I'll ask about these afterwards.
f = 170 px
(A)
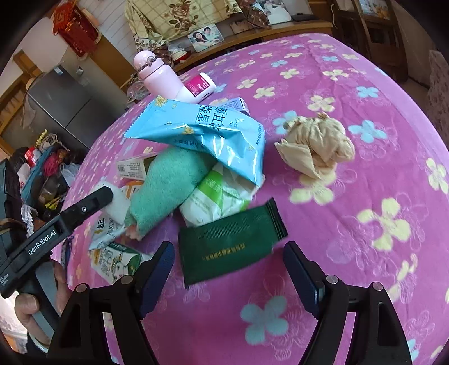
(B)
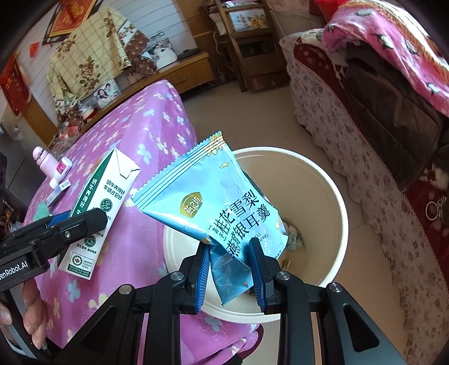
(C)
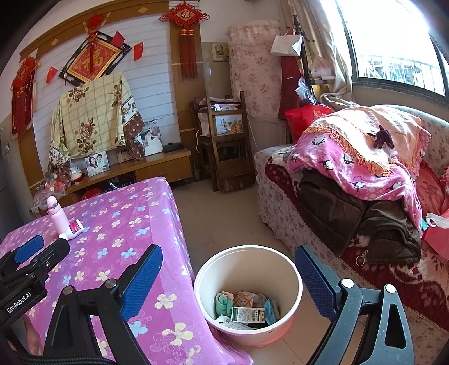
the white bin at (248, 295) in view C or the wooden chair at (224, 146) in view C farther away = The wooden chair
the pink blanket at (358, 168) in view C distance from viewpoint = 480 millimetres
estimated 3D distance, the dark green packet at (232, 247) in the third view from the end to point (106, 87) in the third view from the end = 2384 millimetres
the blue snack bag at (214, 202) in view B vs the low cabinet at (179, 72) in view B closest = The blue snack bag
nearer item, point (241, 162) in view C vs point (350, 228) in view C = Point (350, 228) in view C
